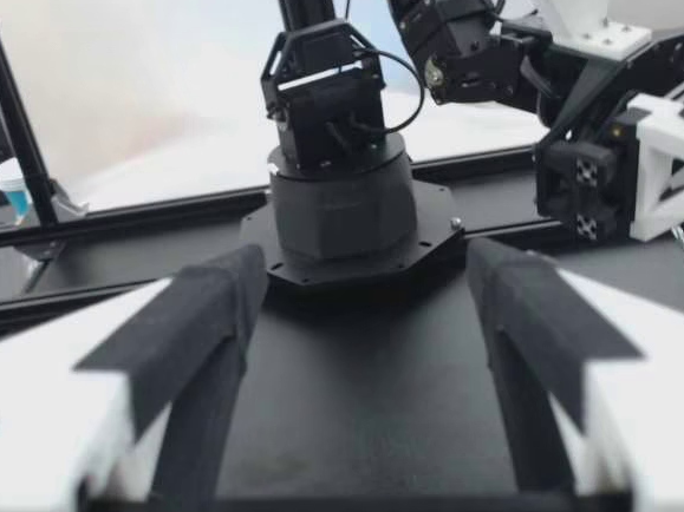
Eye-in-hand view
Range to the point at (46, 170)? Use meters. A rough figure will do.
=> approx. 0.81m
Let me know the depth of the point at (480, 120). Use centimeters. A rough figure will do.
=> approx. 94cm
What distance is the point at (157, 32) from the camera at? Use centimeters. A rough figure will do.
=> approx. 80cm
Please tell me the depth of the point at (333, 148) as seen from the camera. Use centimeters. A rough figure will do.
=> approx. 60cm
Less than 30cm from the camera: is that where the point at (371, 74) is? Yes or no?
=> no
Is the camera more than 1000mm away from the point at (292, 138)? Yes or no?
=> no
